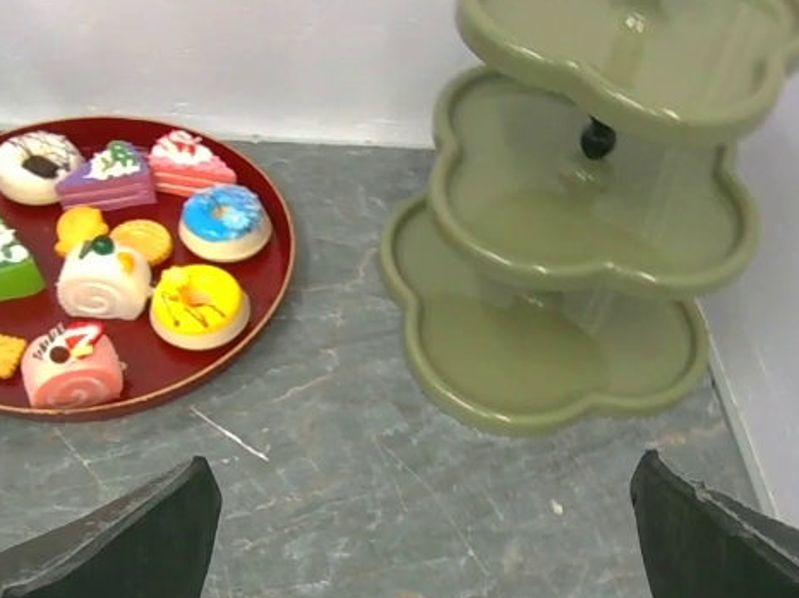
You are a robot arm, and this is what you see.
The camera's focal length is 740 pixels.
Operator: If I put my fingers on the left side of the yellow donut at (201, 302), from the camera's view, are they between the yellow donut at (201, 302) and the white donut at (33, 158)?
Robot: yes
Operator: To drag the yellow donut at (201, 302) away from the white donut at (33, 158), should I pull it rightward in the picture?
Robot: yes
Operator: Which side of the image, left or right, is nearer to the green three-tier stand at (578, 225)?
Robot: right
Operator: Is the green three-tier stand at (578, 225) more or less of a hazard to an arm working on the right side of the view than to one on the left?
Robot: more
